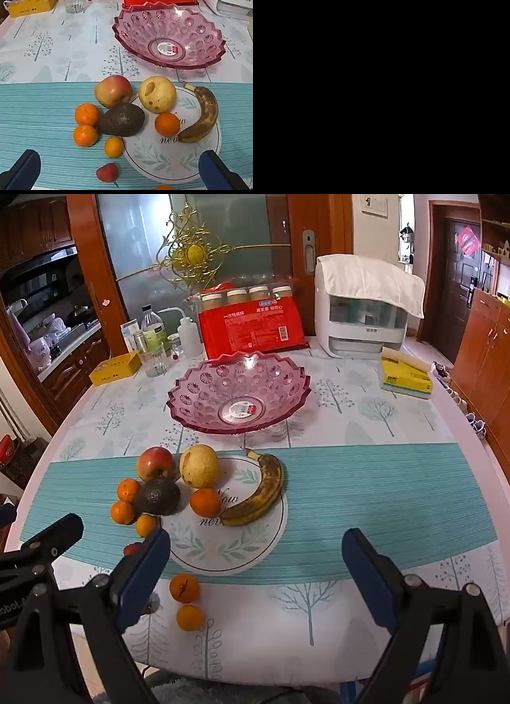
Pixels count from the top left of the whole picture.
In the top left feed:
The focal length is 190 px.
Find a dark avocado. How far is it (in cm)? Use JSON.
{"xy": [120, 120], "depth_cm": 31.0}
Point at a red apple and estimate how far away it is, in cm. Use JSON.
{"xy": [113, 90], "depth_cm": 33.2}
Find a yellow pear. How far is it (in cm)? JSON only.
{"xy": [157, 94], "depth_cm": 31.9}
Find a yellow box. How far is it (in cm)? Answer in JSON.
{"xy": [31, 3], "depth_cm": 58.9}
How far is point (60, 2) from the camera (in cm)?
66.2
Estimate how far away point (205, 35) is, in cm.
44.8
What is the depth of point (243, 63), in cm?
44.7
